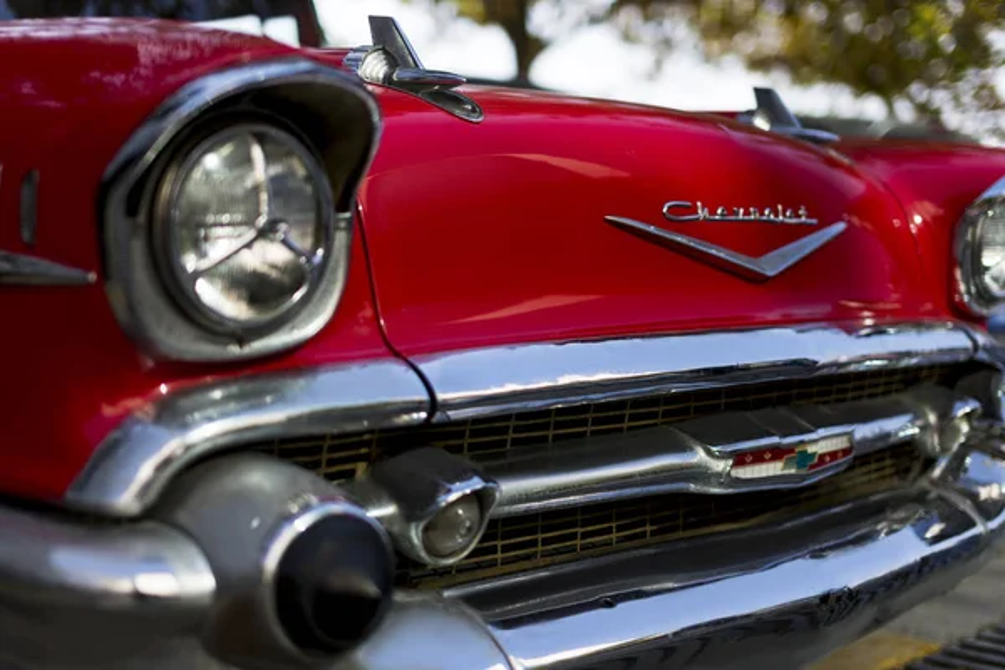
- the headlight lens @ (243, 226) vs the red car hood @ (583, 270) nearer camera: headlight lens
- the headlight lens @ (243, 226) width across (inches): 6.5
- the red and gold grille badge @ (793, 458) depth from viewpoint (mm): 2248
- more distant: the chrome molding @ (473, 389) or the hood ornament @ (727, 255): hood ornament
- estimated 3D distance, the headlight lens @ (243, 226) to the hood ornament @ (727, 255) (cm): 71.9
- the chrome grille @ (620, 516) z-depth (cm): 214.8
